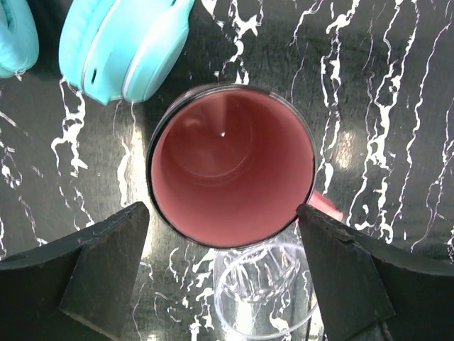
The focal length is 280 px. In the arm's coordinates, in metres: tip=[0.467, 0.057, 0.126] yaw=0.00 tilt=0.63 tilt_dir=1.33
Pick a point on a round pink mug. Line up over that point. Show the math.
Round pink mug: at (230, 170)
Where the gripper would land: (205, 164)
Gap right in the image ~ 0.024 m
Gap up in the image ~ -0.006 m
Image right, in the arm's axes = (cos(yaw), sin(yaw)) = (cos(0.00), sin(0.00)) = (1.000, 0.000)
Image up, in the arm's axes = (-sin(yaw), cos(yaw)) = (0.000, 1.000)
Move = gap right * image right + gap up * image up = 0.024 * (1.000, 0.000) + (-0.006) * (0.000, 1.000) = (0.024, -0.006) m
Target = tip + move = (0.467, 0.057) + (0.024, -0.006) = (0.491, 0.051) m
Length of the move = sqrt(0.024**2 + (-0.006)**2) = 0.025 m
Lined up already (within 0.02 m)? 0.025 >= 0.02, so no
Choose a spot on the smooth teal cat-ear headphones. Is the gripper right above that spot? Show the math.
Smooth teal cat-ear headphones: at (120, 42)
Where the gripper would land: (205, 164)
Gap right in the image ~ -0.053 m
Gap up in the image ~ 0.086 m
Image right, in the arm's axes = (cos(yaw), sin(yaw)) = (cos(0.00), sin(0.00)) = (1.000, 0.000)
Image up, in the arm's axes = (-sin(yaw), cos(yaw)) = (0.000, 1.000)
Move = gap right * image right + gap up * image up = -0.053 * (1.000, 0.000) + 0.086 * (0.000, 1.000) = (-0.053, 0.086) m
Target = tip + move = (0.467, 0.057) + (-0.053, 0.086) = (0.414, 0.143) m
Length of the move = sqrt((-0.053)**2 + 0.086**2) = 0.101 m
Lined up (within 0.02 m)? 0.101 >= 0.02, so no
